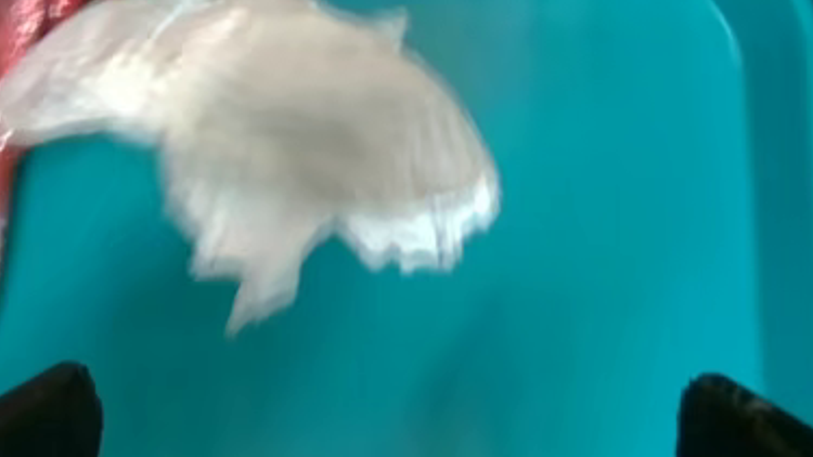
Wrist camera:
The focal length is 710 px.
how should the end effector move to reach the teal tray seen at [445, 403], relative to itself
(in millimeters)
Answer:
right: 15 mm, down: 69 mm, forward: 67 mm
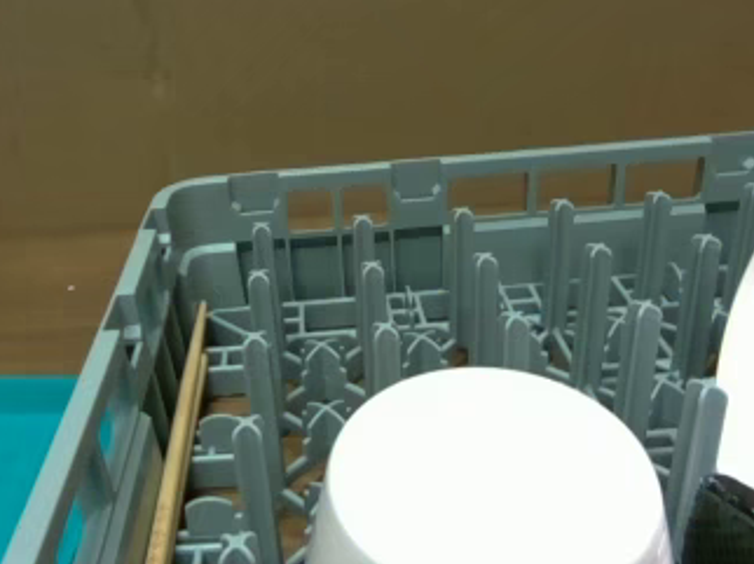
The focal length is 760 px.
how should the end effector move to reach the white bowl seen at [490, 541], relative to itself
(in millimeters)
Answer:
right: 45 mm, down: 85 mm, forward: 77 mm
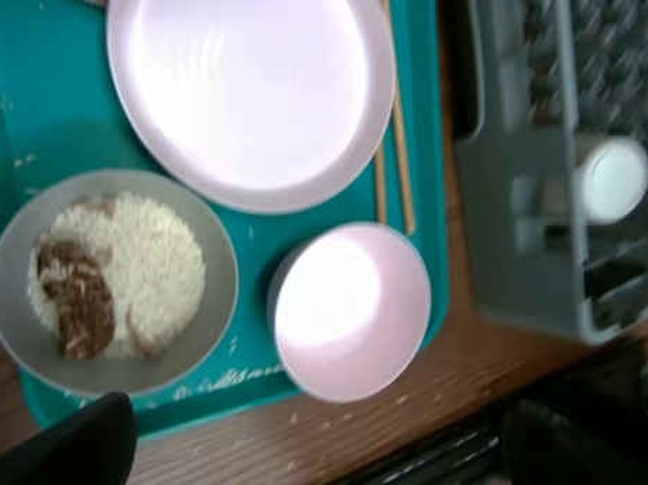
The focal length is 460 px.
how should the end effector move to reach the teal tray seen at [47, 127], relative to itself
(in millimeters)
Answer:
left: 152 mm, up: 25 mm, forward: 186 mm
